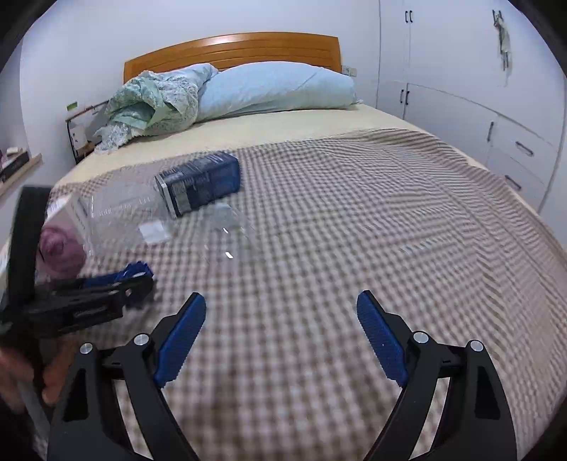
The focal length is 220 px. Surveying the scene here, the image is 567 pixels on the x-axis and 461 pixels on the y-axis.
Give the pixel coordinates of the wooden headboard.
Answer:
[230,45]

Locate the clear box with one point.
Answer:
[121,219]

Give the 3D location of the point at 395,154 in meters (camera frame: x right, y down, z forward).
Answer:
(0.297, -0.213, 0.487)

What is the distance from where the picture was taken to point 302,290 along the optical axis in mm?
203

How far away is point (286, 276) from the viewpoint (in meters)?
0.216

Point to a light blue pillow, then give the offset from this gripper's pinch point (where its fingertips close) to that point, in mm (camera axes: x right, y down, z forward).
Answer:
[277,89], offset (-23, -734, 742)

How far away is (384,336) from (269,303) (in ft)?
0.413

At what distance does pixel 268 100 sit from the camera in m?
0.898

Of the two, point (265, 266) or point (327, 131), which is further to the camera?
point (327, 131)

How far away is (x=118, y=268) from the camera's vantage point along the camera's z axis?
215mm

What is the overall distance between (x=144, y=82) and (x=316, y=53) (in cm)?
132.2

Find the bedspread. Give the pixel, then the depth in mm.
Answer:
[389,219], 283 mm

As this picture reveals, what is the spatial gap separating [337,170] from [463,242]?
0.890 feet

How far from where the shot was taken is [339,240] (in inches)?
10.05

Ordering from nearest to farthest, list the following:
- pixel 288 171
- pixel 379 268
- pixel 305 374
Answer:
pixel 305 374
pixel 379 268
pixel 288 171

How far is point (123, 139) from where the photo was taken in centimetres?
68.0

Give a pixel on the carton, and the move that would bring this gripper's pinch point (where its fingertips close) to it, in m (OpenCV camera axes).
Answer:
(202, 181), offset (-0.124, -0.120, 0.185)

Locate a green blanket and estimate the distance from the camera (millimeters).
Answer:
(155,95), 614 millimeters

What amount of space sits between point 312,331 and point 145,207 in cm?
33.0

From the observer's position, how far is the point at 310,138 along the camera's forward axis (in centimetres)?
59.0

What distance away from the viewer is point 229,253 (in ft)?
0.797

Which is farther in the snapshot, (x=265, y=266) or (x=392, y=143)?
(x=392, y=143)

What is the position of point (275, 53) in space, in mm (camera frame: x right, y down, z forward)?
(-48, -1368, 1206)
